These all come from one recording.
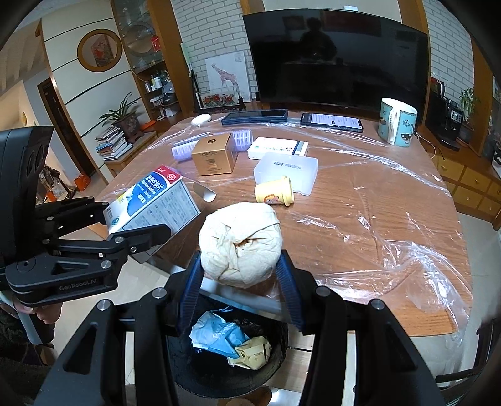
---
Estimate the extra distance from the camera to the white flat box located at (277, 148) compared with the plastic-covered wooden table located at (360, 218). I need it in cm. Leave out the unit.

10.3

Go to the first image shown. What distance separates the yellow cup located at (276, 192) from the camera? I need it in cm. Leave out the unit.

21.8

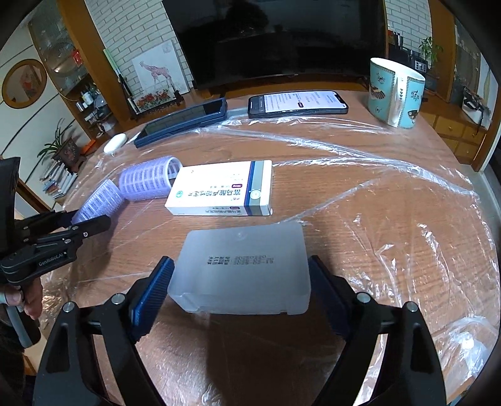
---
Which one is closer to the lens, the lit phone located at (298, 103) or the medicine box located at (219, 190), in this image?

medicine box

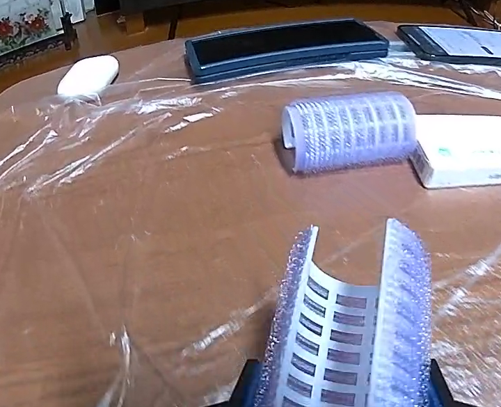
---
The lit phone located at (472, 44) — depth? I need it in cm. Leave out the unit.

34.5

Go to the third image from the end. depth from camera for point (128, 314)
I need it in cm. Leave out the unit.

6.4

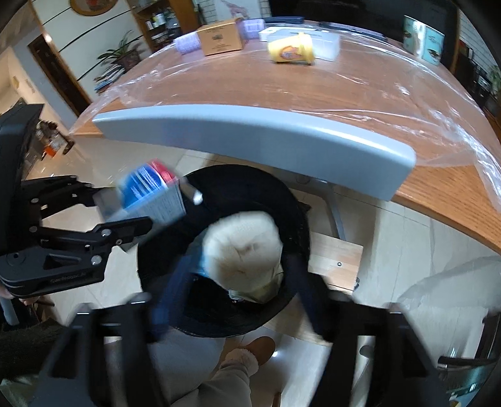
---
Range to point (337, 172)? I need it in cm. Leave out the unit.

10.1

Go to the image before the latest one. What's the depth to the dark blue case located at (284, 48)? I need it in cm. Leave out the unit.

31.5

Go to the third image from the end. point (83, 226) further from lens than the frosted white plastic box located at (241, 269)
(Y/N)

Y.

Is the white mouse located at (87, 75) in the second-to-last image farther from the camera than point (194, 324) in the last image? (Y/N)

Y.

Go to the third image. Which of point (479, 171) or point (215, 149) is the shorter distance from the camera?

point (479, 171)

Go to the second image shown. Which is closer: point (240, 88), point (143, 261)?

point (143, 261)

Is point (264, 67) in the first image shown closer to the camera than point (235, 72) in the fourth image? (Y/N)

N.

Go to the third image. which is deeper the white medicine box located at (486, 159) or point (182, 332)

white medicine box located at (486, 159)

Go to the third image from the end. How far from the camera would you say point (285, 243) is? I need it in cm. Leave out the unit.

10.4

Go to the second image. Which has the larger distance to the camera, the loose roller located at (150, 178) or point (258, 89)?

point (258, 89)

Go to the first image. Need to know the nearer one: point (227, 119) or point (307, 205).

point (307, 205)

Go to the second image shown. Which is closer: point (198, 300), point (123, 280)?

point (198, 300)

